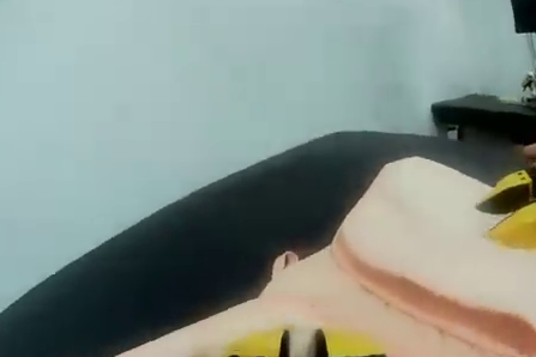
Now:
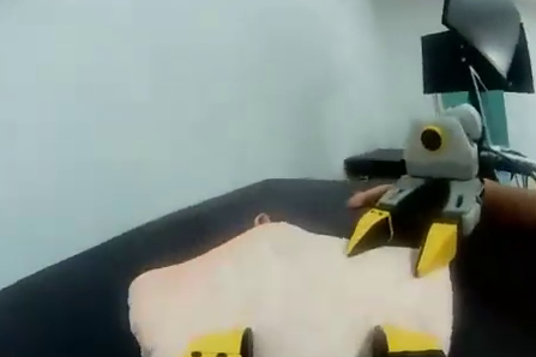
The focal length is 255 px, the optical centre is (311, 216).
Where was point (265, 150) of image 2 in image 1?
[329, 95]
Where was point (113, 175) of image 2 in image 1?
[126, 153]
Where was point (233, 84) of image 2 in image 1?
[274, 22]
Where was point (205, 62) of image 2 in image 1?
[231, 4]
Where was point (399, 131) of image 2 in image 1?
[491, 75]
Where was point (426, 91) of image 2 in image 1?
[518, 30]
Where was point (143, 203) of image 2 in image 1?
[168, 176]
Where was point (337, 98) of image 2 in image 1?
[417, 35]
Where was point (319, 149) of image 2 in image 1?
[400, 92]
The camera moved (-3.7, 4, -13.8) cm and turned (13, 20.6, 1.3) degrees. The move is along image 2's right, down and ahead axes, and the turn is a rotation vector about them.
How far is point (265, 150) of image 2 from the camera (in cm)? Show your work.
In image 1: (329, 95)
Lens distortion: too large to triangulate
Depth ≈ 73.1 cm
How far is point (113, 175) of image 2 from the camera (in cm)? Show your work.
In image 1: (126, 153)
Lens distortion: too large to triangulate
Depth ≈ 34.1 cm
